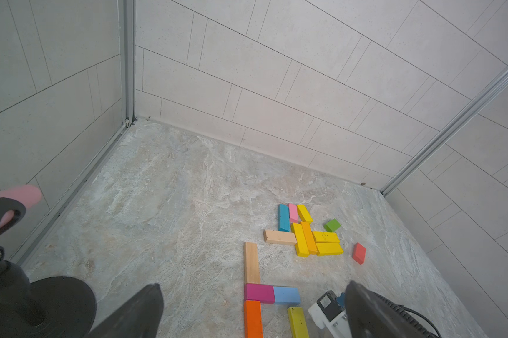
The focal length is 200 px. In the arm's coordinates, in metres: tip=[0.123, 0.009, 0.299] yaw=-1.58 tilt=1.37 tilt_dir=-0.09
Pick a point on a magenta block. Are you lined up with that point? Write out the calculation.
Magenta block: pixel (257, 292)
Spot straight below the gripper: below the picture
Error right in the picture: about 0.117 m
Error up in the picture: about 0.123 m
Picture right, in the arm's axes = (cos(yaw), sin(yaw)) = (cos(-1.58), sin(-1.58)) = (-0.009, -1.000)
Picture up, in the arm's axes = (-sin(yaw), cos(yaw)) = (1.000, -0.009)
Move = error right * picture right + error up * picture up = 0.117 * (-0.009, -1.000) + 0.123 * (1.000, -0.009) = (0.122, -0.118) m
New position = tip + move = (0.123, 0.009) + (0.122, -0.118) = (0.245, -0.109) m
Length of the move = sqrt(0.122^2 + (-0.118)^2) = 0.170 m
Lined up (within 0.02 m)? 0.170 >= 0.02, so no
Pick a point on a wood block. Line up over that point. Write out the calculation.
Wood block: pixel (251, 254)
Spot straight below the gripper: below the picture
Error right in the picture: about 0.102 m
Error up in the picture: about 0.193 m
Picture right, in the arm's axes = (cos(yaw), sin(yaw)) = (cos(-1.58), sin(-1.58)) = (-0.009, -1.000)
Picture up, in the arm's axes = (-sin(yaw), cos(yaw)) = (1.000, -0.009)
Move = error right * picture right + error up * picture up = 0.102 * (-0.009, -1.000) + 0.193 * (1.000, -0.009) = (0.192, -0.104) m
New position = tip + move = (0.123, 0.009) + (0.192, -0.104) = (0.315, -0.095) m
Length of the move = sqrt(0.192^2 + (-0.104)^2) = 0.218 m
Already lined up (within 0.02 m)? 0.218 >= 0.02, so no
